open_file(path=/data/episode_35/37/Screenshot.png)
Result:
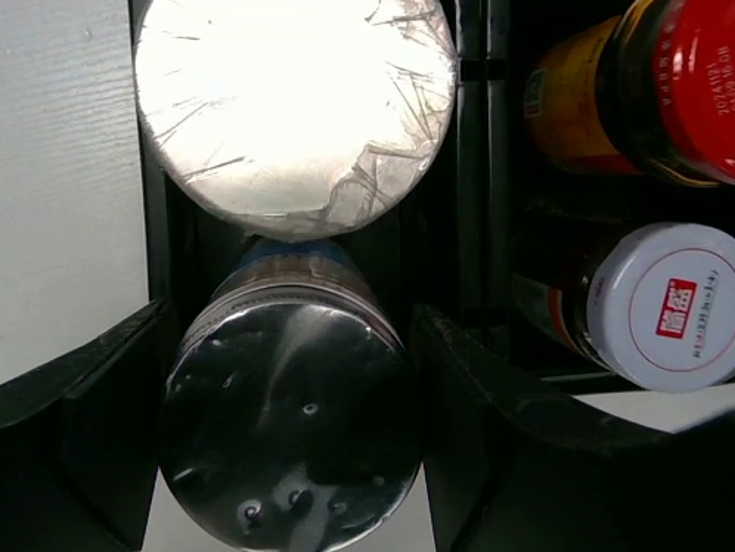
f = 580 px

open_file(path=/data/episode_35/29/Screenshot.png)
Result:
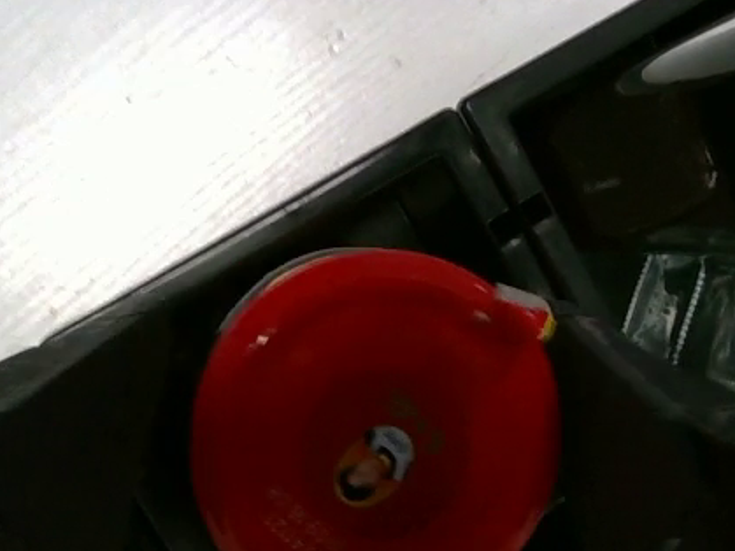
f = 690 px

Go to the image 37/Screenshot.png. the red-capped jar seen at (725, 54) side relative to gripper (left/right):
right
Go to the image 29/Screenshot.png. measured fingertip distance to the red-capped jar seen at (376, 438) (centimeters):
4
